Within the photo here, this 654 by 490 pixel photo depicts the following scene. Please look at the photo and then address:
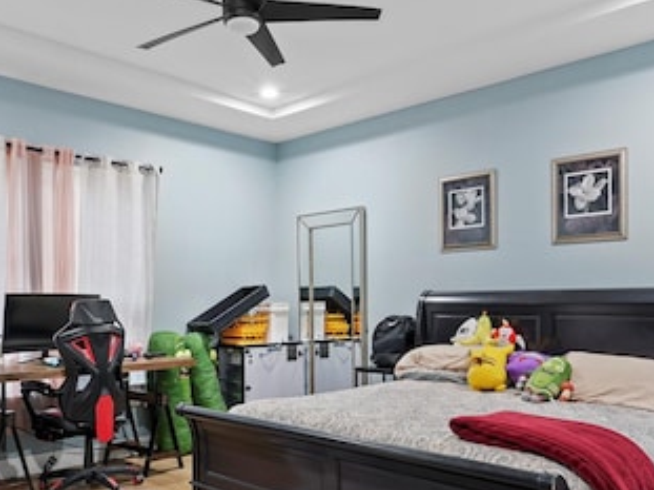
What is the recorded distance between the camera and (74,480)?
390 cm

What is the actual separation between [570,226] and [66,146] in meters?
3.59

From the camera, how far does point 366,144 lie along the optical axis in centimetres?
572

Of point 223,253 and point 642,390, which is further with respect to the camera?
point 223,253

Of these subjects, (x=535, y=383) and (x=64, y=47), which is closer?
(x=535, y=383)

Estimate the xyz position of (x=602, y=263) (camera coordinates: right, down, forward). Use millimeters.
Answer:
(1723, 132, 4216)

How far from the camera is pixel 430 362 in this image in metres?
4.27

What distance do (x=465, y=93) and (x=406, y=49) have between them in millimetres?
805

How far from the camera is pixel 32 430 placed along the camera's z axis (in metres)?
4.06

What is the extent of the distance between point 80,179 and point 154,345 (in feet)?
4.47

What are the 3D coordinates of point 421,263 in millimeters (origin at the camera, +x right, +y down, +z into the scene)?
(735, 162, 5214)

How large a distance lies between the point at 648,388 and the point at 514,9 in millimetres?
2199

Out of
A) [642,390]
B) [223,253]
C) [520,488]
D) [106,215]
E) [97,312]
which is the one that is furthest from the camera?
[223,253]

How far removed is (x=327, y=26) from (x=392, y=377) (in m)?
2.55

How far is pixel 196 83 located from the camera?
199 inches

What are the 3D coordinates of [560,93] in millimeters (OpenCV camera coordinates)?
(1536, -982, 4540)

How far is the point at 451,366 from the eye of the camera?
13.6 ft

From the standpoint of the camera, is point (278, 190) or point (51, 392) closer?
point (51, 392)

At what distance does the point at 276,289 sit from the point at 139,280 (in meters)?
1.54

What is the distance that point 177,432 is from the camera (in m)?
4.92

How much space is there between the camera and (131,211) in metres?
5.13

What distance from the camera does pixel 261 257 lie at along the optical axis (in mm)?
6250

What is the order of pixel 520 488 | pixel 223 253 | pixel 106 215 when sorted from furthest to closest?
1. pixel 223 253
2. pixel 106 215
3. pixel 520 488
